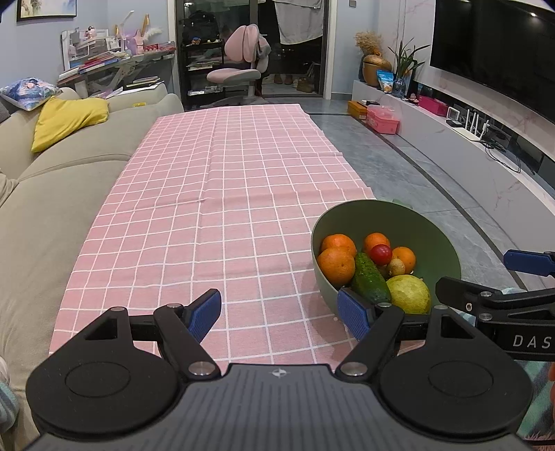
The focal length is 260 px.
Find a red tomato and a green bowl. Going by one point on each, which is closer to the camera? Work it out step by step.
Red tomato: pixel (380, 254), depth: about 31.7 cm
Green bowl: pixel (355, 220), depth: about 35.5 cm
Comparison: 31.7 < 35.5
Closer: red tomato
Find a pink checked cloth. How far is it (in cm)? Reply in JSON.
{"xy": [218, 201], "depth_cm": 47.5}
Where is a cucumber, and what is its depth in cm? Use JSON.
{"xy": [368, 284], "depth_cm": 26.2}
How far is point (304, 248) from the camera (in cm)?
39.3
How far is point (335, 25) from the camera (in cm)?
216.0
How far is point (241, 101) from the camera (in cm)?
221.2
